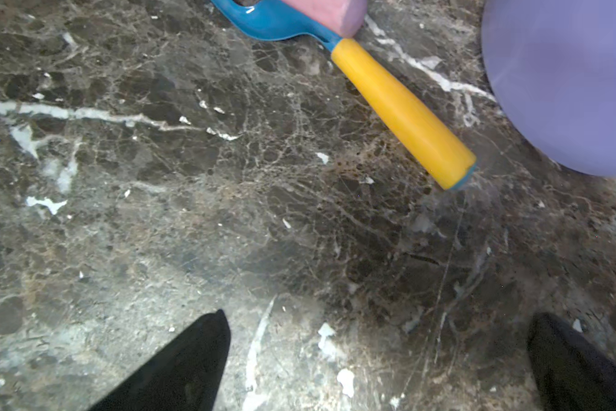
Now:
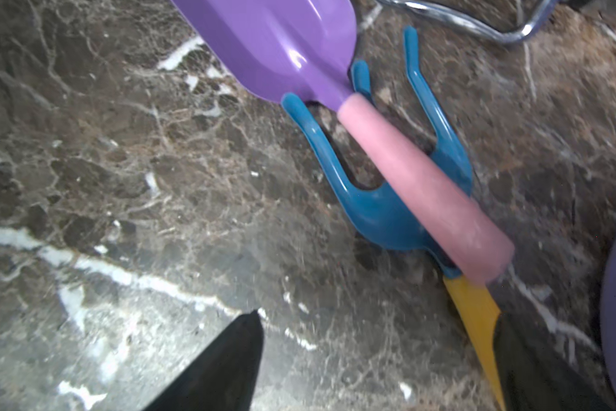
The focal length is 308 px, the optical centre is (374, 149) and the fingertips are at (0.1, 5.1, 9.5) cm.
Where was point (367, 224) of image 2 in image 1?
[256, 31]
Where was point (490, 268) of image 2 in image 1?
[341, 0]
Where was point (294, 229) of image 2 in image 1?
[197, 52]
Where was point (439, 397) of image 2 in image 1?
[355, 158]
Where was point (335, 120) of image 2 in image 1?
out of view
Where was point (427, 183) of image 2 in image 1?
out of view
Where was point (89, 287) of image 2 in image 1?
[35, 125]
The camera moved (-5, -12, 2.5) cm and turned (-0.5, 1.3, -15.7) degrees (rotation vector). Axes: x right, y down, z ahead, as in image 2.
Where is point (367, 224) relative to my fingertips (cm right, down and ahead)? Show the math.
Match in image 1: (256, 31)
Lens distortion: small
With the camera's turn undone = (256, 31) rotated by (0.5, -1.3, 15.7) degrees = (285, -2)
Disparity in y = -2 − 224 = -226 px
Pixels from centre = -2 − 149 = -151 px
Depth = (focal length × move down − pixels from centre × move ahead) ÷ disparity = (308 × (-12) − (-151) × 2.5) ÷ (-226) = (-3696 − (-377.5)) ÷ (-226) = -3318.5 ÷ (-226) = 14.7 cm
Right of the camera ≈ -0.4 cm
Down from the camera ≈ 3.3 cm
From the fingertips = (right, down, depth) − fingertips = (-0.4, 3.3, 14.7) − (0.1, 5.1, 9.5) = (-0.5, -1.8, 5.2) cm
Between the fingers? no
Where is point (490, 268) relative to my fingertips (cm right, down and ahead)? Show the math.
Match in image 1: (341, 0)
Lens distortion: small
With the camera's turn undone = (341, 0) rotated by (0.5, -1.3, 15.7) degrees = (376, -8)
Disparity in y = -8 − 268 = -276 px
Pixels from centre = -8 − 149 = -157 px
Depth = (focal length × move down − pixels from centre × move ahead) ÷ disparity = (308 × (-12) − (-157) × 2.5) ÷ (-276) = (-3696 − (-392.5)) ÷ (-276) = -3303.5 ÷ (-276) = 12.0 cm
Right of the camera ≈ 4.5 cm
Down from the camera ≈ 4.3 cm
From the fingertips = (right, down, depth) − fingertips = (4.5, 4.3, 12.0) − (0.1, 5.1, 9.5) = (4.4, -0.8, 2.5) cm
Between the fingers? no
